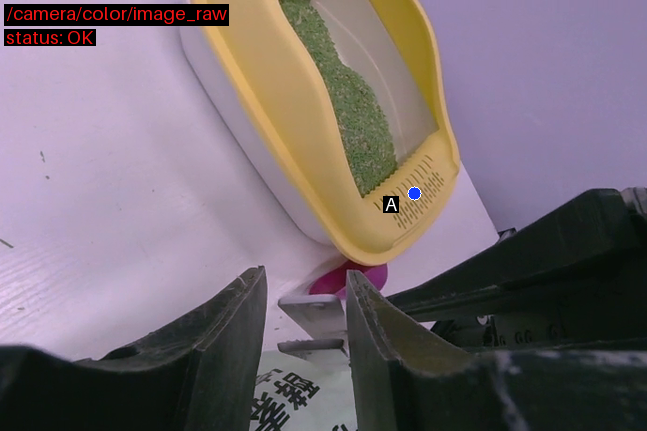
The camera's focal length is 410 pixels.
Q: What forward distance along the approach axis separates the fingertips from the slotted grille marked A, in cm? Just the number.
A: 26.3
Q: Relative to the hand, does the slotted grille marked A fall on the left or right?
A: right
